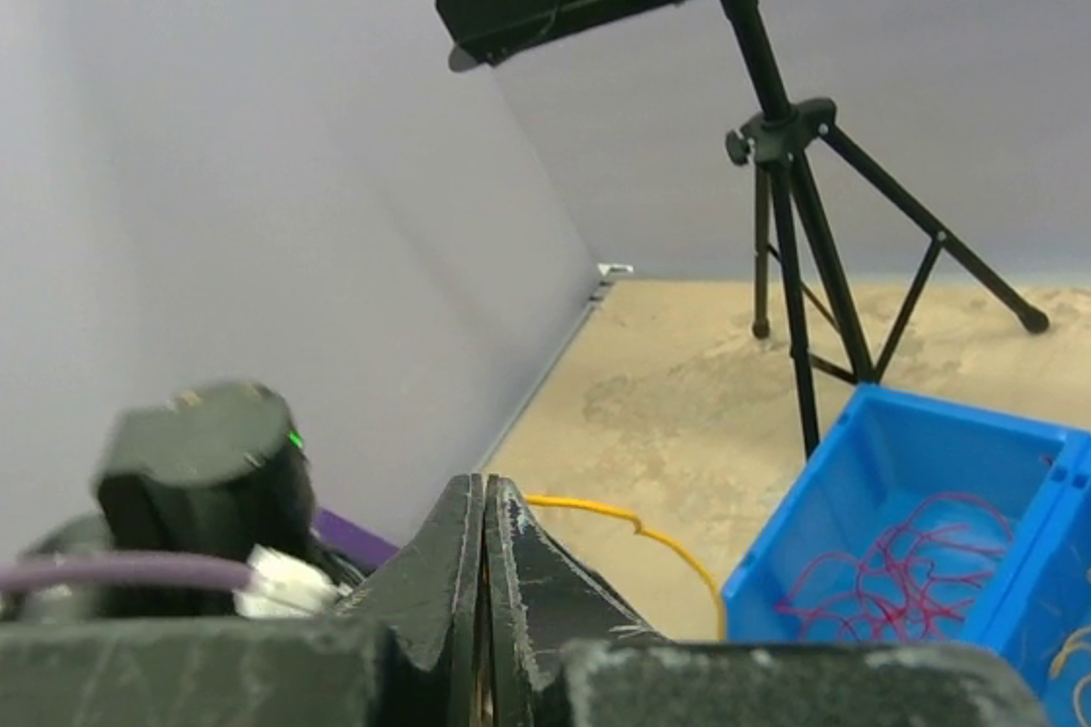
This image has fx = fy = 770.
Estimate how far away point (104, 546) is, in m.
0.30
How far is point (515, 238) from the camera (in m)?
1.00
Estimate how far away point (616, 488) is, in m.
0.80
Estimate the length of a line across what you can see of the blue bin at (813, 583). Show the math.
Real size ≈ 14.8 cm
Edges: (800, 475), (1006, 590)
Size in the image = √((1006 − 800)² + (590 − 475)²) = 236 px
